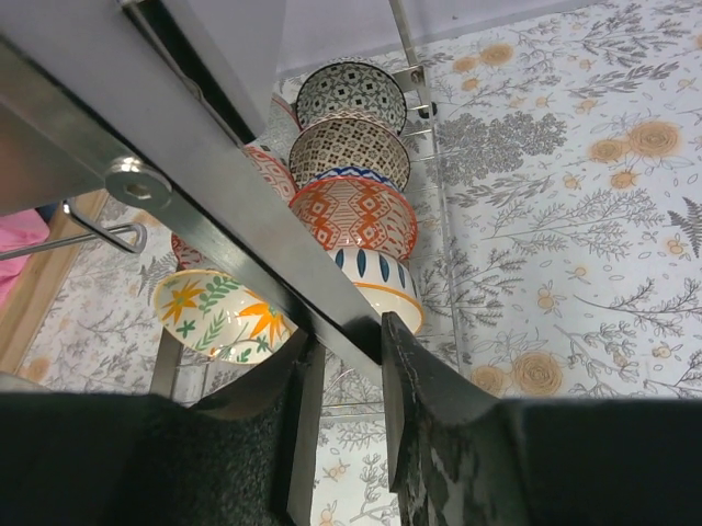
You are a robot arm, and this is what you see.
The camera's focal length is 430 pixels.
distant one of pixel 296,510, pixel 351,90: pixel 351,90
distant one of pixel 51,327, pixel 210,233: pixel 51,327
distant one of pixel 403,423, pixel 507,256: pixel 507,256
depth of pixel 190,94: 8.0 cm
